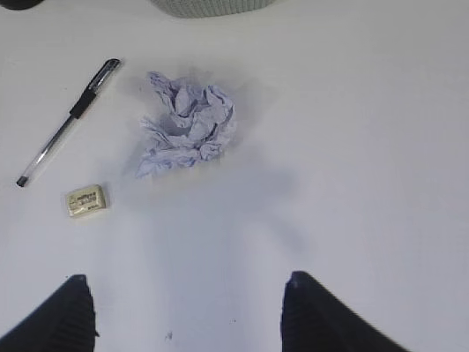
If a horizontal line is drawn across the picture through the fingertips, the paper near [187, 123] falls above it.
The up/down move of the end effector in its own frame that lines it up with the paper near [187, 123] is 24 mm down.
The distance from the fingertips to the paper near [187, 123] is 263 mm.
